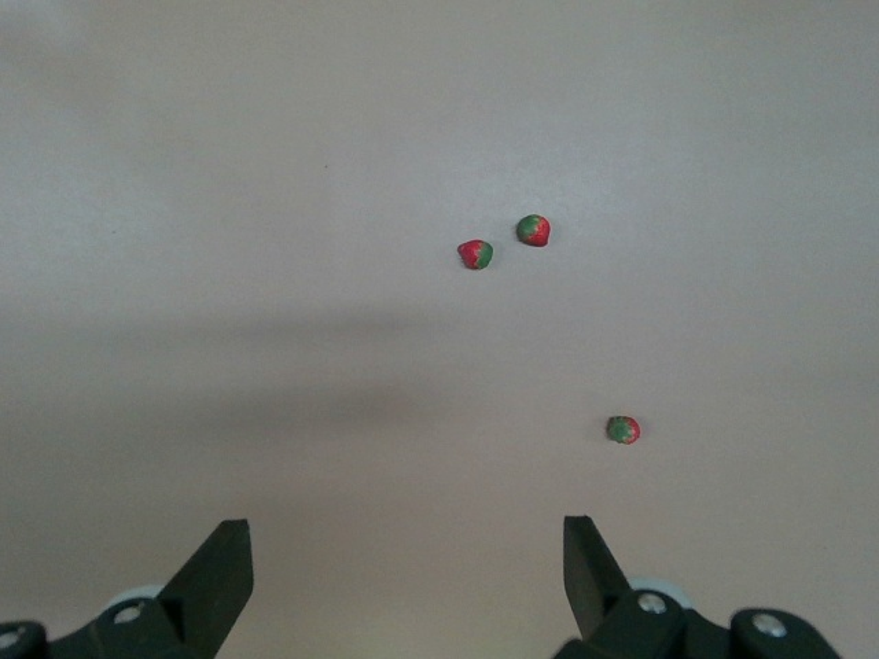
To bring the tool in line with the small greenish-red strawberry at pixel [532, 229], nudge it right.
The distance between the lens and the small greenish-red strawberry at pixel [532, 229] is 55.8 cm.
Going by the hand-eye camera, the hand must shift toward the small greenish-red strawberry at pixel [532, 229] up.
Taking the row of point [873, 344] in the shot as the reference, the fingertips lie below it.
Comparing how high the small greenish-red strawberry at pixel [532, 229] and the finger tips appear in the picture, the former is higher.
